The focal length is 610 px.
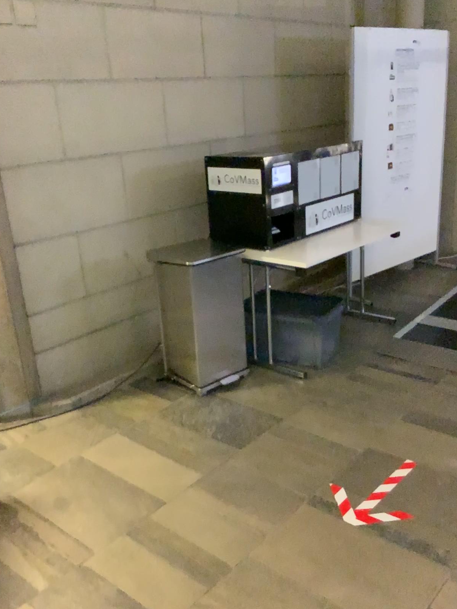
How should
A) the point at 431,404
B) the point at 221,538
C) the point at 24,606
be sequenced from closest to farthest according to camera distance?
the point at 24,606 → the point at 221,538 → the point at 431,404

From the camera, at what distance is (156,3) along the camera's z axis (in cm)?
359

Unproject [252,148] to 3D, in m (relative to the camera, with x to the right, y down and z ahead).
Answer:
(0.18, -1.14, 4.48)

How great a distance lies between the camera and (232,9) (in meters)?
4.09

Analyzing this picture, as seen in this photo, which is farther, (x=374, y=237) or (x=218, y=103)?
(x=218, y=103)

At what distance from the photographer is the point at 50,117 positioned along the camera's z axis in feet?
10.5

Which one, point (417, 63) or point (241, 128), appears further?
point (417, 63)

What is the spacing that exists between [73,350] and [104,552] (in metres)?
1.58

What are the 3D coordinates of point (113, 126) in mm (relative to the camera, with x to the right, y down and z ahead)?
(-663, -1027, 3525)

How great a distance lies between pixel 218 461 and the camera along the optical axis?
2.73 meters

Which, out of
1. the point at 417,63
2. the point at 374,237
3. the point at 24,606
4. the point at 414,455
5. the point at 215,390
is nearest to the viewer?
the point at 24,606

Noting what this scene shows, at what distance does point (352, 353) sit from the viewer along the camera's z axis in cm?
377

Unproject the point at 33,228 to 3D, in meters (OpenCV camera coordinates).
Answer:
(-1.03, -0.40, 3.24)

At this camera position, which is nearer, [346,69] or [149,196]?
[149,196]

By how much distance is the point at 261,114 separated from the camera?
14.8ft

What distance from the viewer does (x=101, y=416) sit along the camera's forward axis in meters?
3.20

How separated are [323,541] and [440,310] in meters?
2.53

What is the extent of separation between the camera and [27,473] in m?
2.74

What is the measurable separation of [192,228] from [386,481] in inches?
86.5

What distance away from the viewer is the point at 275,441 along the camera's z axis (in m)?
2.85

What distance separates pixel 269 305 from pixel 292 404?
2.37ft

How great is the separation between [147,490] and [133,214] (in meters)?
1.80

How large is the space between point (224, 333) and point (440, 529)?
163 centimetres
